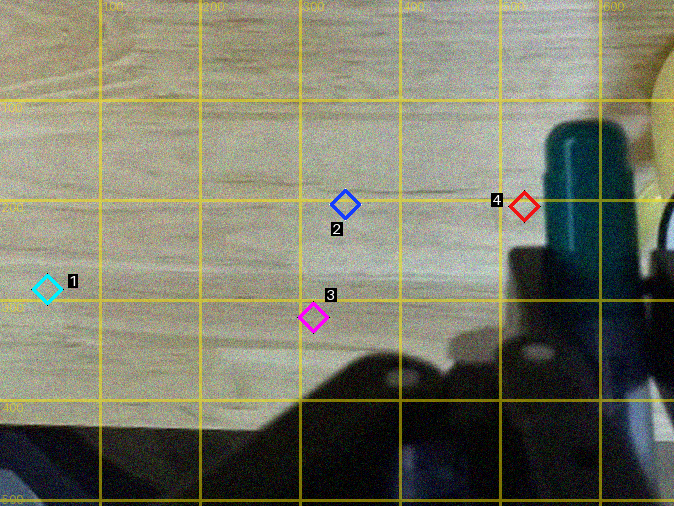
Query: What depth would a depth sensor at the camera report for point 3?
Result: Looking through the camera, point 3 is about 483 mm away.
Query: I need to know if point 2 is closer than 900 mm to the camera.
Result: yes
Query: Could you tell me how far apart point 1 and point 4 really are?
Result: Measured point to point, point 1 and point 4 are 244 mm apart.
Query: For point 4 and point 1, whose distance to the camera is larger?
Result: Given point 4 and point 1, the farther one from the lens is point 1.
